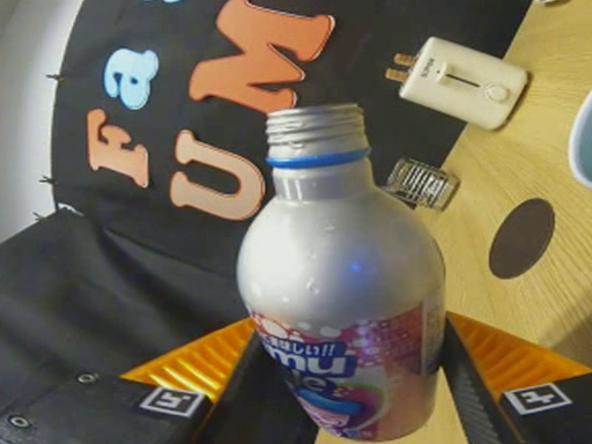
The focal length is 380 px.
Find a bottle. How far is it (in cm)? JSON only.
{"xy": [338, 254], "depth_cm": 9.7}
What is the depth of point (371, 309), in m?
0.096
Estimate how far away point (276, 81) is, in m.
0.913
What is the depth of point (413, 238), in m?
0.106
